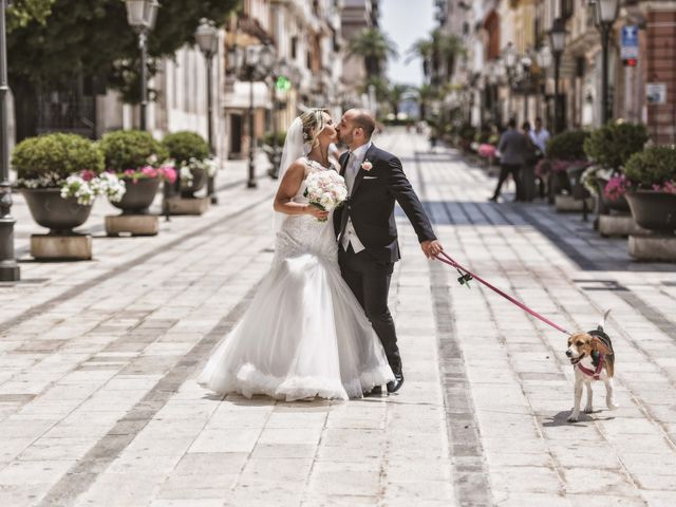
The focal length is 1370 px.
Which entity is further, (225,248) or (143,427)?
(225,248)

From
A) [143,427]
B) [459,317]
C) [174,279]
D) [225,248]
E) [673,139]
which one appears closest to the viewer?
[143,427]

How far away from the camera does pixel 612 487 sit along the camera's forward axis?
605 centimetres

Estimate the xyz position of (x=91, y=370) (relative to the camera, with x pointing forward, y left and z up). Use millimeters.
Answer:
(9117, 1640, -776)

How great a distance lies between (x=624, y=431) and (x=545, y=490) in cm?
139

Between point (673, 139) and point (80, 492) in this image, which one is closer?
point (80, 492)

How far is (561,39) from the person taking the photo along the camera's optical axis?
30.1 meters

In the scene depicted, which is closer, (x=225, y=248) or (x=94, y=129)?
(x=225, y=248)

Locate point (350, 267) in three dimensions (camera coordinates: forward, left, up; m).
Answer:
(8.29, -0.07, -0.09)

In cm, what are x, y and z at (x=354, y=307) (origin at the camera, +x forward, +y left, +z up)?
(826, -10, -33)

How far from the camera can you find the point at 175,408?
7.83 metres

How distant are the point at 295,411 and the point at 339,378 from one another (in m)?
0.39

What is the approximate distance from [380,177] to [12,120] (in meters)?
29.5

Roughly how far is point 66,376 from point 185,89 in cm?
4325

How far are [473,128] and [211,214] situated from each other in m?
41.0

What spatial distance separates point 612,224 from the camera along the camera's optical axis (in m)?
19.3

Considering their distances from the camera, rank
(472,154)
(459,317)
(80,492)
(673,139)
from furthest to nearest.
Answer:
(472,154), (673,139), (459,317), (80,492)

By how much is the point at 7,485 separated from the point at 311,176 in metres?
2.68

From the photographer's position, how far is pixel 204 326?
1105 cm

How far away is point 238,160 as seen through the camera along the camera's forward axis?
61.3 metres

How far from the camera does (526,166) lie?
95.4ft

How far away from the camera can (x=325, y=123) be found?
26.5 ft

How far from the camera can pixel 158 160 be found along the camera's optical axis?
2069cm
